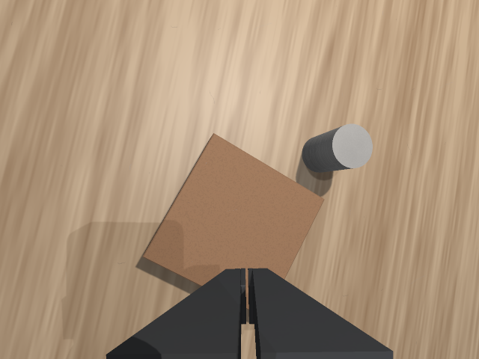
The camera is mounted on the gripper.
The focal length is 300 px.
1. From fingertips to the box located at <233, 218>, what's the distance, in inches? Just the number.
4.2
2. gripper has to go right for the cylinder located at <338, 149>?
yep
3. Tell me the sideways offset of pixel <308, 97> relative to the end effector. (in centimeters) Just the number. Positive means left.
-5.8
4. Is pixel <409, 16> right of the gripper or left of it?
right
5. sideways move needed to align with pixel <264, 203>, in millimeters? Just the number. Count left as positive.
-15
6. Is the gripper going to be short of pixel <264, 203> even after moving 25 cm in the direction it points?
nope
